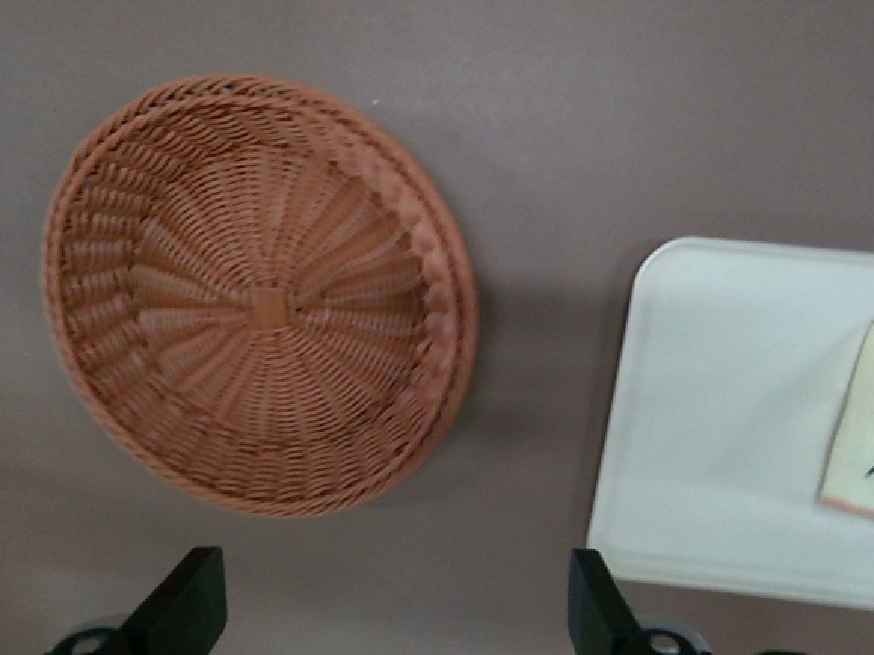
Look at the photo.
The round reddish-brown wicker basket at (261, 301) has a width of 28.7 centimeters.
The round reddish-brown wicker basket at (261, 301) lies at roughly 42.4 centimeters from the camera.
